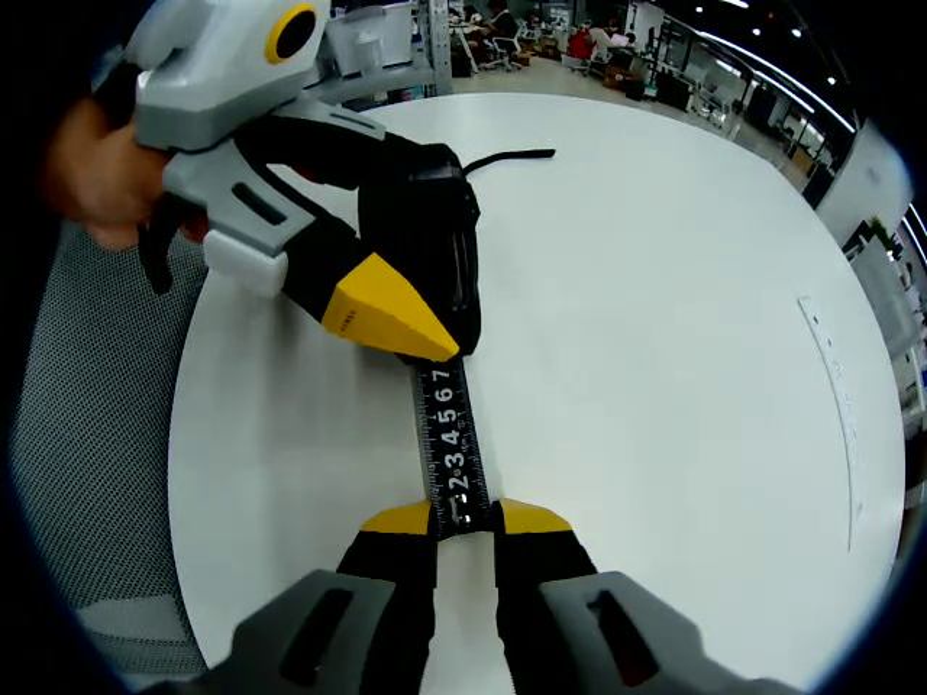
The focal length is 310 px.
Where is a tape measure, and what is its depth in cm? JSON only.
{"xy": [452, 464], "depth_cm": 11.8}
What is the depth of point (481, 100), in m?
0.327
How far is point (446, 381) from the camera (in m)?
0.134
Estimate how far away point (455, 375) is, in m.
0.136
